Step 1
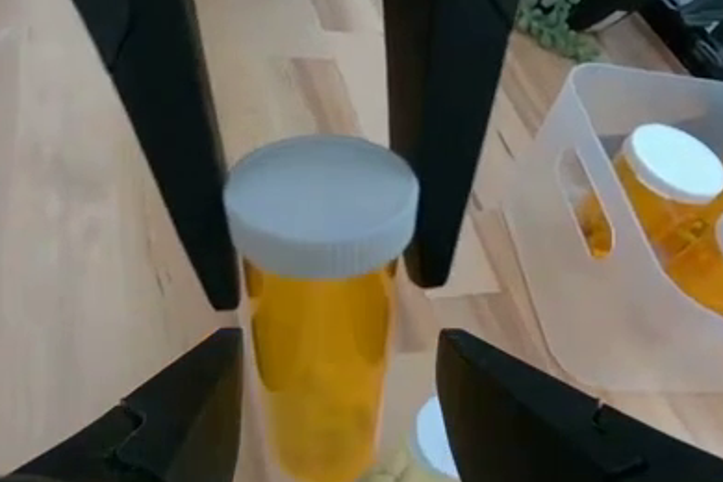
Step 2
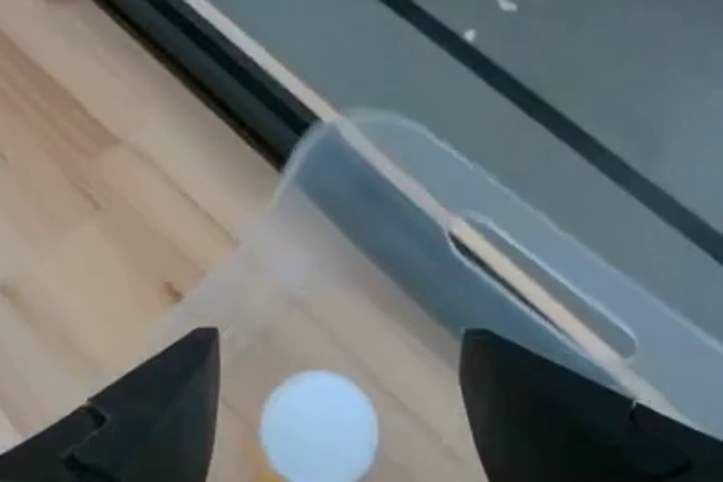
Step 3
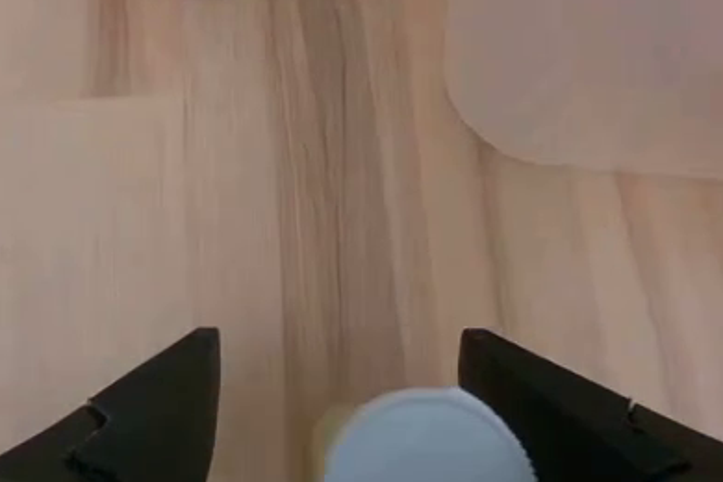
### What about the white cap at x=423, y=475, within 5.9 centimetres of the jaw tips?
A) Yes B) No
A

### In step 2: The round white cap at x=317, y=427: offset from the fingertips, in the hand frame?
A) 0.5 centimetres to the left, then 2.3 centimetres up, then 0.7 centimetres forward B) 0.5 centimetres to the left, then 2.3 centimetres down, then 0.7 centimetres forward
B

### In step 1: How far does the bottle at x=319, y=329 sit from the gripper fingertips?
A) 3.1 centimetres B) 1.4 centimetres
A

